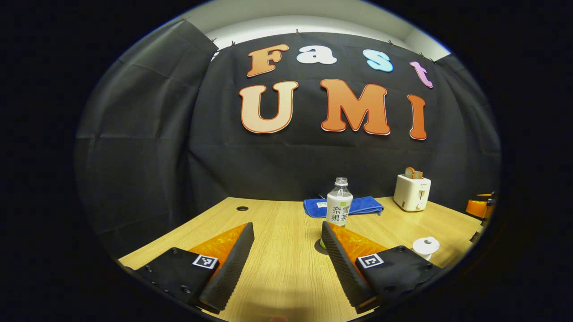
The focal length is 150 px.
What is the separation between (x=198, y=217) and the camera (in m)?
0.46

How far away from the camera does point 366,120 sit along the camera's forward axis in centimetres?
64.4

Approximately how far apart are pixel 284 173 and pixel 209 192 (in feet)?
1.56

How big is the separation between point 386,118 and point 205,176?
1.12 meters

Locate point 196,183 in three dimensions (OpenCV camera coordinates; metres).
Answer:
(-0.555, 0.131, 0.744)

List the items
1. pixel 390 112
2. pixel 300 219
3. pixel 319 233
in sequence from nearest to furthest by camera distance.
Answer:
pixel 319 233, pixel 300 219, pixel 390 112

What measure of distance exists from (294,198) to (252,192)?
0.759 feet

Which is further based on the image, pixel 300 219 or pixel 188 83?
pixel 188 83

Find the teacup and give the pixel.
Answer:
(426, 247)

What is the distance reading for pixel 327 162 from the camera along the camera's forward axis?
2.279 feet

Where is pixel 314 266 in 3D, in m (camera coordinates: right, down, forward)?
(0.064, 0.270, 0.247)

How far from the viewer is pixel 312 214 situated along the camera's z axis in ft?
1.80

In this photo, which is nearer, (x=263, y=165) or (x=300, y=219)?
(x=300, y=219)

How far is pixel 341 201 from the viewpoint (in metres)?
0.29

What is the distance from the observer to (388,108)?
0.62 m

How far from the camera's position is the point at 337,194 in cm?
29.4

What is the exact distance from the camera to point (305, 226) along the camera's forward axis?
1.507ft

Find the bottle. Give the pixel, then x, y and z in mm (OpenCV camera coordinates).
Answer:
[339,202], at (115, 94, 286)

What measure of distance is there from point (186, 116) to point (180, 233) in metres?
0.75
